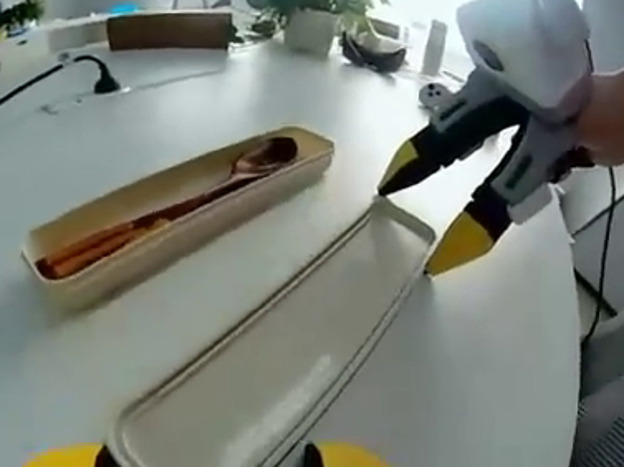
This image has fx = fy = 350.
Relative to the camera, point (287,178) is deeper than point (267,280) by 57 millimeters.
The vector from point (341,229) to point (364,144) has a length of 171 millimeters.
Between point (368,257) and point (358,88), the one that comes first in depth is point (368,257).
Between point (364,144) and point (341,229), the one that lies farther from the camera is point (364,144).
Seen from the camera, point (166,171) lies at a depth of 207 millimeters.
